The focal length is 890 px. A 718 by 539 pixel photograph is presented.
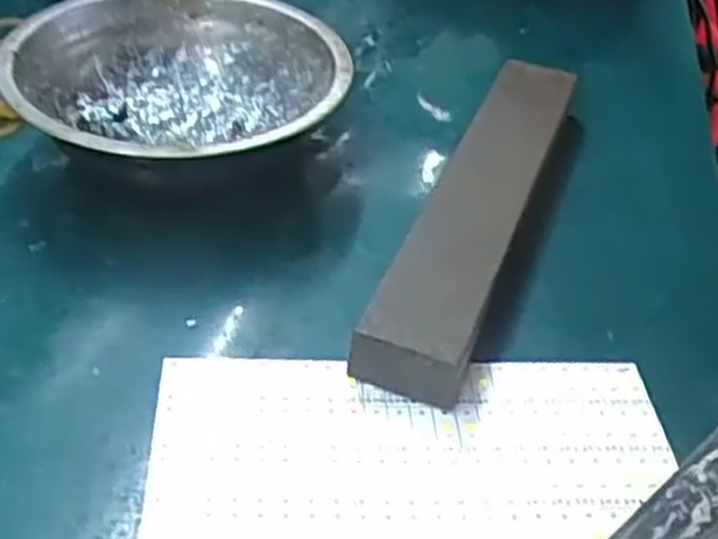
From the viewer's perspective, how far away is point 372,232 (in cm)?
32.1

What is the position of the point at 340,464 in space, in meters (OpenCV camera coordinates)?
(-0.005, 0.052, 0.240)

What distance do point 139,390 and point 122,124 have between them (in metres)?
0.12

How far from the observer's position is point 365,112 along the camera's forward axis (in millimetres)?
385

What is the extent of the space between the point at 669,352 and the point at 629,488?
2.41 inches

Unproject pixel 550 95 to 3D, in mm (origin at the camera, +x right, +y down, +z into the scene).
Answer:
(78, -71, 370)

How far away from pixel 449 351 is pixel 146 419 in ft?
0.28

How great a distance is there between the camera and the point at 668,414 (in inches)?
10.57

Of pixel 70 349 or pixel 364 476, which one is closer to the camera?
pixel 364 476

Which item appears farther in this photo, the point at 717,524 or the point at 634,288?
the point at 634,288

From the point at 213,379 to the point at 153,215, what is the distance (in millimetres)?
83

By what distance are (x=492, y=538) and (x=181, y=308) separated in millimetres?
118

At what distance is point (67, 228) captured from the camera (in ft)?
1.00

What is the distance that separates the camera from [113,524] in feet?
0.72

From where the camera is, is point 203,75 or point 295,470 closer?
point 295,470

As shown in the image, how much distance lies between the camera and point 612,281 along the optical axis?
310 millimetres

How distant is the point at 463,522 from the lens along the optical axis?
23.0 centimetres

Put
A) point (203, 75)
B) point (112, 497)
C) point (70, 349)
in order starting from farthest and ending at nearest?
1. point (203, 75)
2. point (70, 349)
3. point (112, 497)

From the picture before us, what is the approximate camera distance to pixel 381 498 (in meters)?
0.23

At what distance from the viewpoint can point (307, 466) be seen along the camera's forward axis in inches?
9.36

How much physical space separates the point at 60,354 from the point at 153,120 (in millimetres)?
103

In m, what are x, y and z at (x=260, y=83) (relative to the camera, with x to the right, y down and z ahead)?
(-0.041, -0.078, 0.375)

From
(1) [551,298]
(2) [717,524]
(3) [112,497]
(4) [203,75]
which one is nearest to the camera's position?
(2) [717,524]
